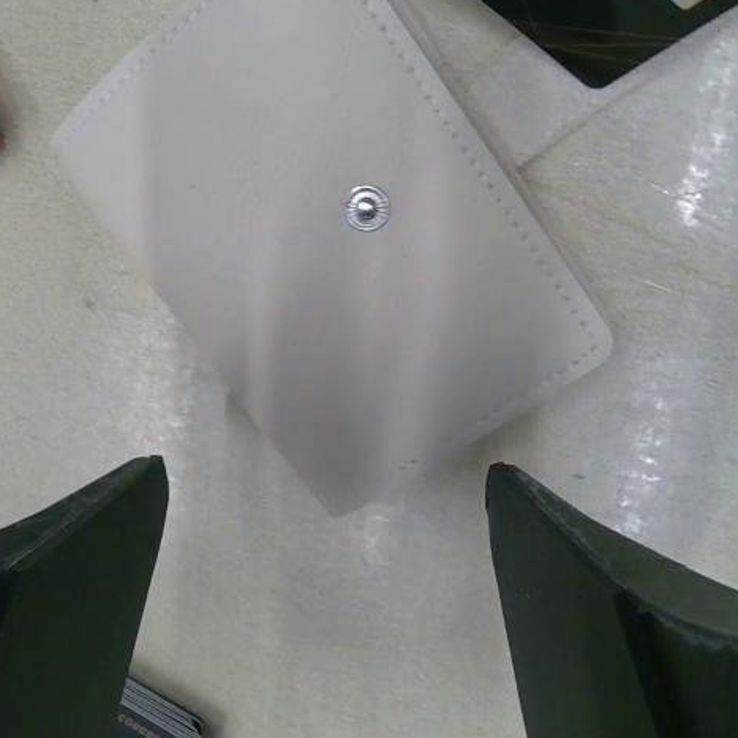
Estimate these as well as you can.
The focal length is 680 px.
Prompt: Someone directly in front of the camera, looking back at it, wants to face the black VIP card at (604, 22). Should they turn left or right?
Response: left

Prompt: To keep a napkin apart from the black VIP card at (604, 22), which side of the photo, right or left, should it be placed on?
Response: left

